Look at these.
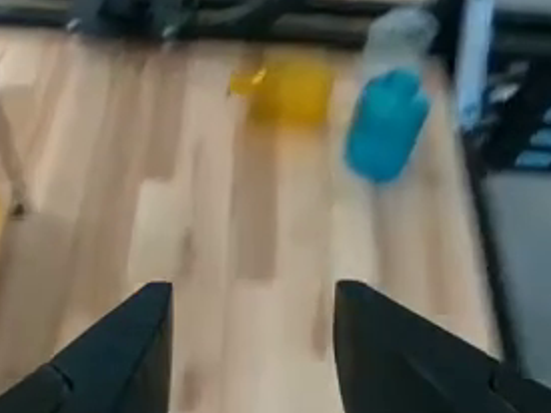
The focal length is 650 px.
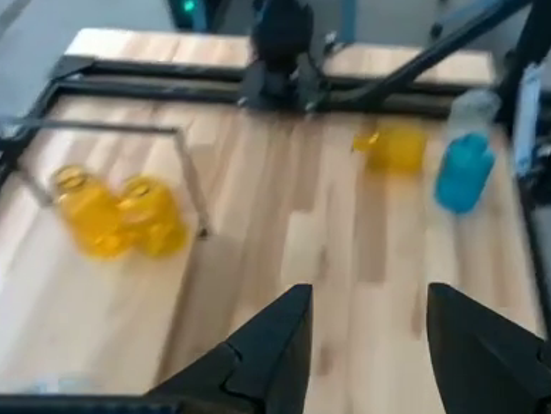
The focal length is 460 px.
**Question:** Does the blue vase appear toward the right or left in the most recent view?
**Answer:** Right.

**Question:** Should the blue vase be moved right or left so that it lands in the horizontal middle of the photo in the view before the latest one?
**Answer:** Left.

